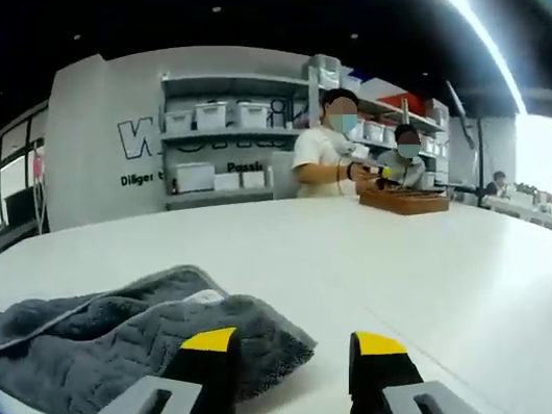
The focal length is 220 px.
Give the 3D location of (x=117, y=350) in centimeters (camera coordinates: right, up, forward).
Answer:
(-13.8, -11.4, 12.0)

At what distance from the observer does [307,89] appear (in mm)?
2266

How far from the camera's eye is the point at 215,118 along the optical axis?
5.904 ft

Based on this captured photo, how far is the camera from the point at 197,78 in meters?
1.718

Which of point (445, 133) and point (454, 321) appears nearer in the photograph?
point (454, 321)

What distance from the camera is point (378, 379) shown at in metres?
0.057

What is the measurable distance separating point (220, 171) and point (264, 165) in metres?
0.544

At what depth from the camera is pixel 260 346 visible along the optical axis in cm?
12.3

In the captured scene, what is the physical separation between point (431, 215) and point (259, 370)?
2.630ft

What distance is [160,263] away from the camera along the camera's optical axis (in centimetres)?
33.8

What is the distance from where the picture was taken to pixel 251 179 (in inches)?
90.79

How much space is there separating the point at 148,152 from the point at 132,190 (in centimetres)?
47.2

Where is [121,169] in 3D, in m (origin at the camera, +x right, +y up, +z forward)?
(-1.782, 0.493, 2.066)

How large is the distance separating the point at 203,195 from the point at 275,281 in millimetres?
1828

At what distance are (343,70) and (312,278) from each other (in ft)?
12.132

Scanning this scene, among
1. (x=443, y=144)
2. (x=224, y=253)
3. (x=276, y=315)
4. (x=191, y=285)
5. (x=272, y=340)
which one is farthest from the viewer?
(x=443, y=144)

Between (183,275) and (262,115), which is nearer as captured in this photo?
(183,275)

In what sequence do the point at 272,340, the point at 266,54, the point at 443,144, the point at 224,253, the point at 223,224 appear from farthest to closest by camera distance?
the point at 443,144
the point at 266,54
the point at 223,224
the point at 224,253
the point at 272,340

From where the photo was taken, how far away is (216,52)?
225.1 cm

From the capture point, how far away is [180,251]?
0.397 m

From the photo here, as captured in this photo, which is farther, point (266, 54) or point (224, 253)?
point (266, 54)

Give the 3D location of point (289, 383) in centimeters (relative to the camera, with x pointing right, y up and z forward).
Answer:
(0.8, -12.7, 12.2)

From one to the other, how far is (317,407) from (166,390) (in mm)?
101
